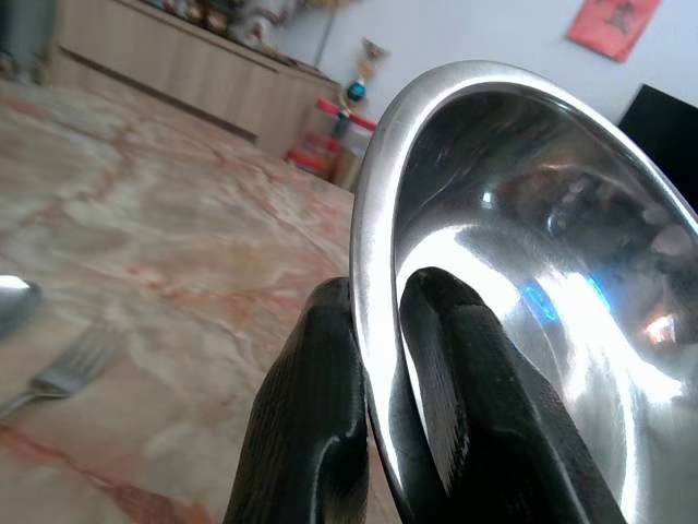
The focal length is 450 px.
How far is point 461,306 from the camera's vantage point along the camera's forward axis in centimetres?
7.7

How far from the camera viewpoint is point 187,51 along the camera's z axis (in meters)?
1.00

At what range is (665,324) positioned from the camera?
0.538 feet

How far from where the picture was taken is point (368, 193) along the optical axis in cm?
8.4

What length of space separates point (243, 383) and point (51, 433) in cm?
11.0

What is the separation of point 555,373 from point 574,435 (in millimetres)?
106

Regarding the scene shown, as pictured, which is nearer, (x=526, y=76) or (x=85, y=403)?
(x=526, y=76)

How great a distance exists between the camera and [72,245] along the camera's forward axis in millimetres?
356

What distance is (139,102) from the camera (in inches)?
32.44

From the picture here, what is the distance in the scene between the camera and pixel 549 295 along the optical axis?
16.6cm

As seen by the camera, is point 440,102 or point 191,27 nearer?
point 440,102

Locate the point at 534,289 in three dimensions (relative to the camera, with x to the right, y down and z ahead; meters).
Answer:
(0.067, 0.008, 0.165)

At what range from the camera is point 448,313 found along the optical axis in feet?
0.25

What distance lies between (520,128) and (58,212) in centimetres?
40.4

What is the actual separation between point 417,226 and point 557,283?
0.07 metres

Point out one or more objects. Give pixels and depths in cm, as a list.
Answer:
- fork (60, 370): 24.7 cm

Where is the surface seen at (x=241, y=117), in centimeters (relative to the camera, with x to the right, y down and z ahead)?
(-26.1, -34.8, 103.0)

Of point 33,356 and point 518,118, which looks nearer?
point 518,118
